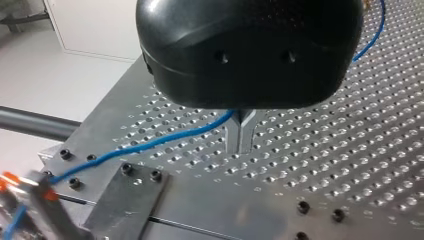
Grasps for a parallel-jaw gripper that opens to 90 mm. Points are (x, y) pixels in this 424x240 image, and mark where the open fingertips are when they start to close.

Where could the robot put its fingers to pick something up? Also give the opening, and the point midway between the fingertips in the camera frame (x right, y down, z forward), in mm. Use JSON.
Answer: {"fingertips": [[179, 128], [180, 149]], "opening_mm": 33, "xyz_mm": [-39, 10, 336]}

